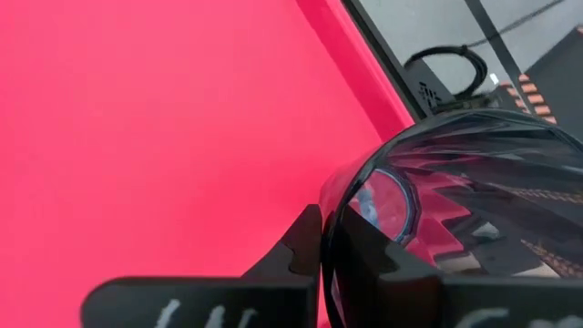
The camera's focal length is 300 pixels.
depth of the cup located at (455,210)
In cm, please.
14.4
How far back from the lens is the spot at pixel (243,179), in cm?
22.2
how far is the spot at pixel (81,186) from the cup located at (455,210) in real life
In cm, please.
22.9
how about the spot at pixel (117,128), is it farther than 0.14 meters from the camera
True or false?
True
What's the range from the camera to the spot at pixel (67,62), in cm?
19.4
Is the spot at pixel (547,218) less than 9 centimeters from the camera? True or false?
False
